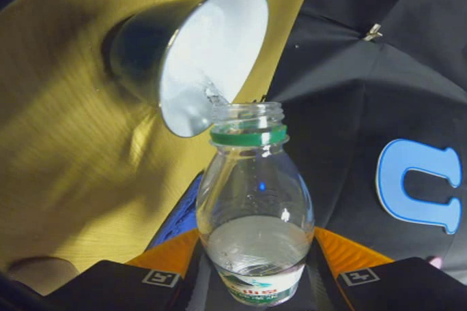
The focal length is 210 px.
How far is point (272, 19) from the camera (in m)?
0.27
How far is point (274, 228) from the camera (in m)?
0.09
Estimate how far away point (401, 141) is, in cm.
45.8
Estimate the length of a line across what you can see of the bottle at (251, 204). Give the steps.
Real size ≈ 6.0 cm
Endpoints: (196, 207), (311, 202)
Apparent size = √((311 - 196)² + (207 - 202)²) = 115 px
